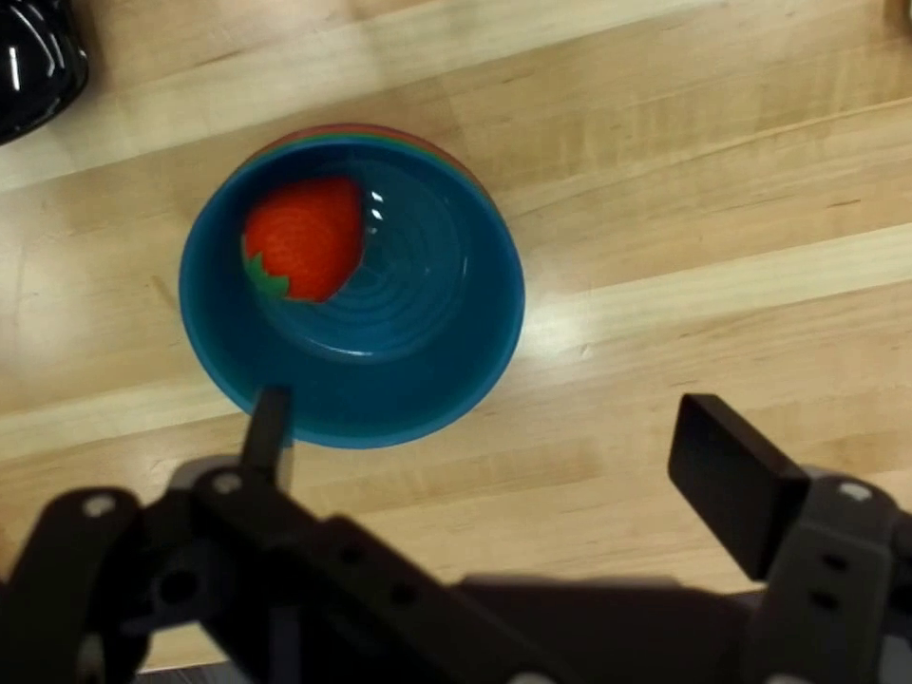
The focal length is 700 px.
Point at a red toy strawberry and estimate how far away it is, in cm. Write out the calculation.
Position in the image: (306, 240)
Edge pixels: (242, 239), (363, 239)
Size in pixels = 363 - 242 = 121 px
Real size: about 4.7 cm
Distance = focal length * real size / size in pixels = 700 * 4.7 / 121 = 27.2 cm
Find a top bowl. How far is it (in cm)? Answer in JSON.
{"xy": [407, 403], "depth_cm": 28.6}
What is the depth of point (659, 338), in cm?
31.8
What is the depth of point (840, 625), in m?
0.079
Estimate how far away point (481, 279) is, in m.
0.274
